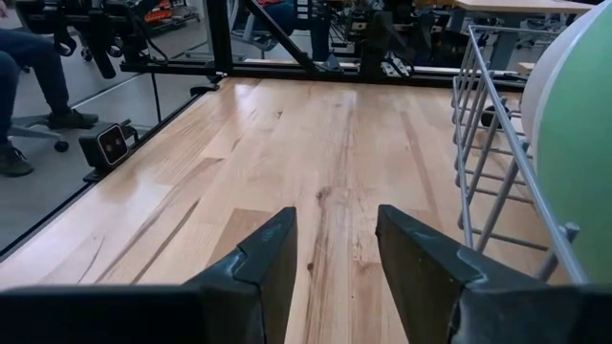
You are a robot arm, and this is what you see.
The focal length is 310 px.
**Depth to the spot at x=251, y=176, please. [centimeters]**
40.6 cm

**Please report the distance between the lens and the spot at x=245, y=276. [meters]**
0.062 m

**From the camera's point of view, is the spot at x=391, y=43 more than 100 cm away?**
no

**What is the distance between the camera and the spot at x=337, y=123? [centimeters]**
55.0 cm

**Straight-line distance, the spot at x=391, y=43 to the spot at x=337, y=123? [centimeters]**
16.4 cm

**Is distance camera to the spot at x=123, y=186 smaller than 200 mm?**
no

